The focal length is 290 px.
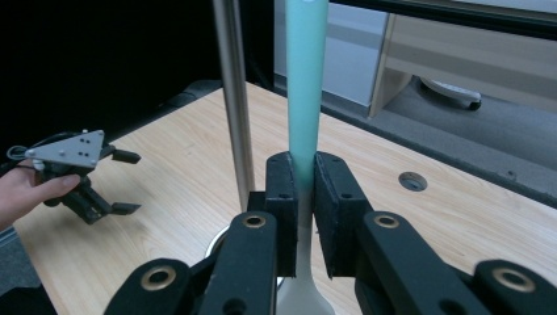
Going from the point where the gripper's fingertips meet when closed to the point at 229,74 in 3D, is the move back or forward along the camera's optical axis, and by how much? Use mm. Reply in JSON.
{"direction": "forward", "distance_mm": 105}

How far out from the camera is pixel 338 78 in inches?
68.66

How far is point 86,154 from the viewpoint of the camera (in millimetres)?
363

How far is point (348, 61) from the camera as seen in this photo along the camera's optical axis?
1.640 metres

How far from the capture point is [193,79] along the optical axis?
1.782 metres

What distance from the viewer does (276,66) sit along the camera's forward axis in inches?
78.26

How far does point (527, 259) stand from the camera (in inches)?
15.76

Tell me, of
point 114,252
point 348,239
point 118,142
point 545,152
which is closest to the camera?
point 348,239

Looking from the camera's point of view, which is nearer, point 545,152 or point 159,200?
point 159,200

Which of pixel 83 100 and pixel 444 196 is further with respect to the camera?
pixel 83 100

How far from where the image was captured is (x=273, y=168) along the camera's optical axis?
93mm

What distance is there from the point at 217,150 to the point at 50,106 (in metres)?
1.096

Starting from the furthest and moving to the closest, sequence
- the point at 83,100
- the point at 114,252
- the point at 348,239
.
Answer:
1. the point at 83,100
2. the point at 114,252
3. the point at 348,239

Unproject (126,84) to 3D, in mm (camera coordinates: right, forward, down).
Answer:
(-775, 1457, -372)

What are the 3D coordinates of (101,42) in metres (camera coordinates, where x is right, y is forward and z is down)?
(-0.800, 1.287, -0.521)

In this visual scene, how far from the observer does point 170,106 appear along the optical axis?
5.653ft

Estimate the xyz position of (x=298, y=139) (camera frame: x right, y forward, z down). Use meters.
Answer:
(0.007, 0.094, -0.006)

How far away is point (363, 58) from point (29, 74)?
1.538 metres

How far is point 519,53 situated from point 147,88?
1.738m

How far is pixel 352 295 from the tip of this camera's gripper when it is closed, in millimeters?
321

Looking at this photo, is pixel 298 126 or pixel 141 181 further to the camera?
pixel 141 181

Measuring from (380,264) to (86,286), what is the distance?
1.489ft

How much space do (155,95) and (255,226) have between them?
173.8 centimetres

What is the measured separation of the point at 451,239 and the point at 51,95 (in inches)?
59.75

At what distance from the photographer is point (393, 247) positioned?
0.198 feet

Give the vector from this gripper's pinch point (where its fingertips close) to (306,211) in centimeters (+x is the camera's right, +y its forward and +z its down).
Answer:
(0.3, 0.6, 1.6)

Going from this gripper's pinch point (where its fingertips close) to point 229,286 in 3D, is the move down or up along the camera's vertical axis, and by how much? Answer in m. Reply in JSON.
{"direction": "down", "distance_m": 0.016}
